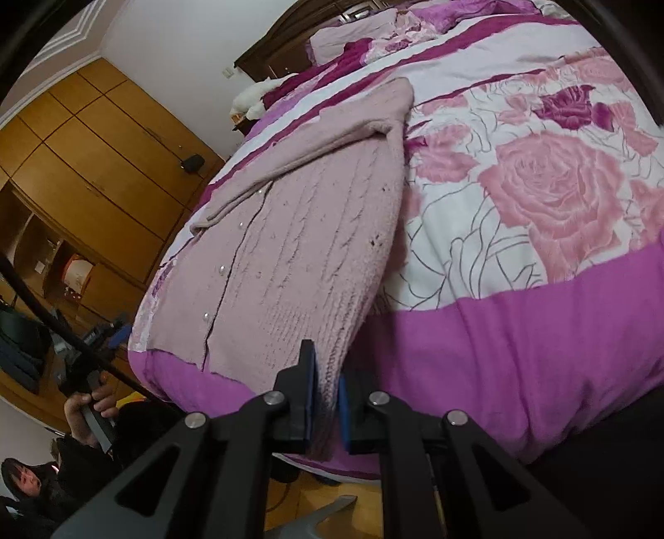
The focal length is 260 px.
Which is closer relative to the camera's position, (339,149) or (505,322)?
(505,322)

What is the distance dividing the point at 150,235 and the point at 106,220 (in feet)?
1.34

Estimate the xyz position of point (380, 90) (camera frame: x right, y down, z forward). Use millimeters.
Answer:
(97, -315, 315)

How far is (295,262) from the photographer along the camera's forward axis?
193mm

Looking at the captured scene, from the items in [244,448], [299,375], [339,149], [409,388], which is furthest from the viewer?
[339,149]

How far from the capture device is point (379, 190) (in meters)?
0.17

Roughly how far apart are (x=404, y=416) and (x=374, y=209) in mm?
137

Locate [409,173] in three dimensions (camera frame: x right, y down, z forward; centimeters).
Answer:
(7.1, -8.7, 17.9)

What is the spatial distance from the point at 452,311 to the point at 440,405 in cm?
4.7

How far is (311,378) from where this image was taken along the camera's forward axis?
88 millimetres

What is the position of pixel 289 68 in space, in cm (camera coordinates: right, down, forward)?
(-23.6, -161.6, 137.8)

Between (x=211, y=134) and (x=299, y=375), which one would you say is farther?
(x=211, y=134)

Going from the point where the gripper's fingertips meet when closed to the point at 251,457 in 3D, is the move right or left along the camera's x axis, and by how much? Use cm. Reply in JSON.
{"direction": "left", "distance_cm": 1.8}

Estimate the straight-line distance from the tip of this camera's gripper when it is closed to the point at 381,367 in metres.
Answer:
0.03

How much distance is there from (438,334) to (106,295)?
6.687 feet

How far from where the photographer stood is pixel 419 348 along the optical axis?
118 millimetres

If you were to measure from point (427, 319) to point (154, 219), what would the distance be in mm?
2167

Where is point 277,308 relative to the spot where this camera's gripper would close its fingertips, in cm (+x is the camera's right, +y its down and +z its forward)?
(-3.1, -1.9, 4.5)

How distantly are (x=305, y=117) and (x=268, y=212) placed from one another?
406 millimetres

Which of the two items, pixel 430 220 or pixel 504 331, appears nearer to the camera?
pixel 504 331

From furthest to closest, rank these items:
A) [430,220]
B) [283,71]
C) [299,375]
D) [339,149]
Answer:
[283,71], [339,149], [430,220], [299,375]

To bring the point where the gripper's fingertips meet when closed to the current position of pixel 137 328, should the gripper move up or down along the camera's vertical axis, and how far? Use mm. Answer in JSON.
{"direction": "down", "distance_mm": 74}

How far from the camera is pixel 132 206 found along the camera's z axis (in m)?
1.52

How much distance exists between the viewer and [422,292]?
130 millimetres

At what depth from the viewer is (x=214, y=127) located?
2040 mm

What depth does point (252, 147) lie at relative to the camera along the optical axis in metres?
0.77

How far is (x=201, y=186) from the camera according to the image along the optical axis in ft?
6.84
